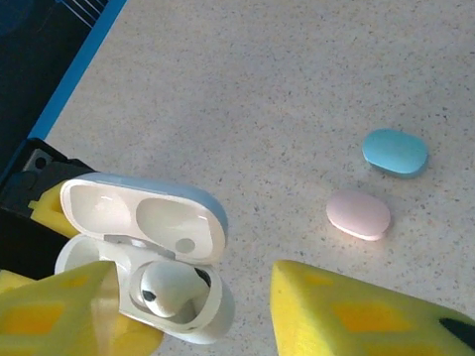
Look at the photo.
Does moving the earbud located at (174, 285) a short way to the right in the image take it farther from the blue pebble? no
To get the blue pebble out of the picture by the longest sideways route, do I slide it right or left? left
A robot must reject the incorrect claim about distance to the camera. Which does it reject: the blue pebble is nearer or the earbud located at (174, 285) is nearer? the blue pebble is nearer
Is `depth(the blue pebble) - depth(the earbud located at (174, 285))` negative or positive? positive
